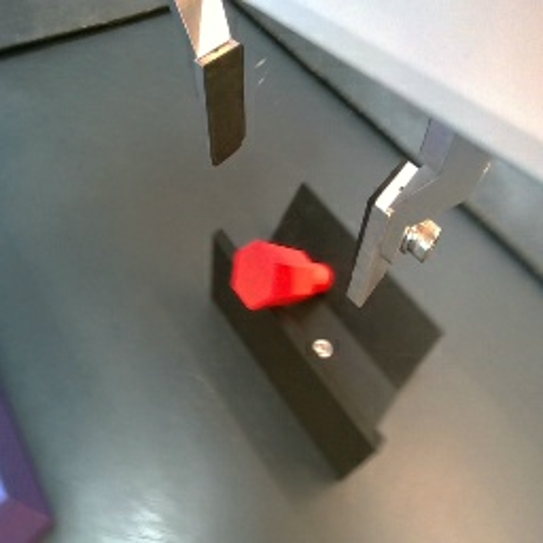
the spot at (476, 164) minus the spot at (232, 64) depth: -60 millimeters
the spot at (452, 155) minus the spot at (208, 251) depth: -153 millimeters
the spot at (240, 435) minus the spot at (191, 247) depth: -55 millimeters
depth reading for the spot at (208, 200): 268 millimeters
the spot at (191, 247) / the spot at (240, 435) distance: 108 millimeters
